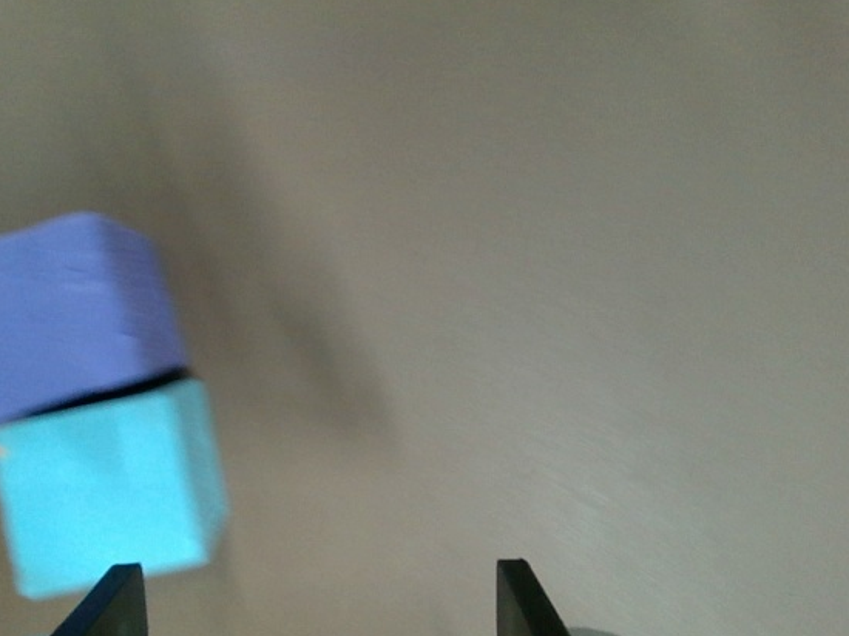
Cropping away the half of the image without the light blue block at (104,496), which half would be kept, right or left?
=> left
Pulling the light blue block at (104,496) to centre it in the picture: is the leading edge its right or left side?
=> right
